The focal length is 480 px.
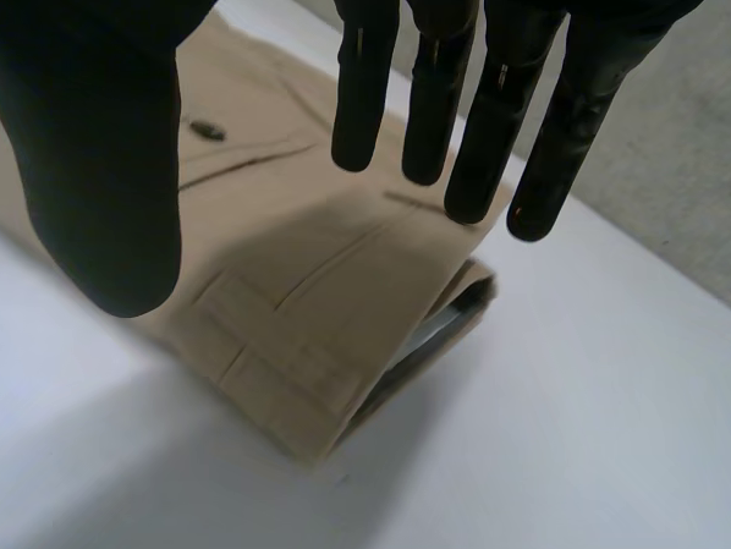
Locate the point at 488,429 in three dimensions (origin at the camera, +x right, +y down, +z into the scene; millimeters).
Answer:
(80, 102, 315)

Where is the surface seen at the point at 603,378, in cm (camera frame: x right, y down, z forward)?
(19.3, 8.5, 39.1)

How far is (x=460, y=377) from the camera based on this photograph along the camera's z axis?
0.335 m

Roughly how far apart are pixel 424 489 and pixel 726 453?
0.289 metres

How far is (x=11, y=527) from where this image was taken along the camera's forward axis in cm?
19.1

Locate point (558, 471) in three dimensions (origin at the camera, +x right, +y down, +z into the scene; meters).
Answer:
(0.127, 0.130, 0.316)

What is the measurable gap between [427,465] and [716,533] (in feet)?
0.734

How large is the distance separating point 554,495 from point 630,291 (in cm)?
27.4

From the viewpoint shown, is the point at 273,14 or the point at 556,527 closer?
the point at 556,527

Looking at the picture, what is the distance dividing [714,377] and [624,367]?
0.399 feet

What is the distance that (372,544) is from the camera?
24.1cm

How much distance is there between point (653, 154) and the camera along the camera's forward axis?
557mm

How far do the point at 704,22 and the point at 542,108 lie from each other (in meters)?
0.176

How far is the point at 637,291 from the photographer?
1.646 ft

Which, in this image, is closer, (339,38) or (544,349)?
(544,349)

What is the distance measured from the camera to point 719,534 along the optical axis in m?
0.333

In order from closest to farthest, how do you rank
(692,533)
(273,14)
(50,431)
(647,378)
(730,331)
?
(50,431), (692,533), (647,378), (730,331), (273,14)

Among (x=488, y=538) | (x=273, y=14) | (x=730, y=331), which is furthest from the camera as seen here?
(x=273, y=14)

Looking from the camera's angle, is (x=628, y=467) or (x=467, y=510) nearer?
(x=467, y=510)

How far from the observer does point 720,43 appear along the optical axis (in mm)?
498

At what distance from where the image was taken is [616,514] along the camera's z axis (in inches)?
12.29

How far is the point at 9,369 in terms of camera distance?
0.747ft
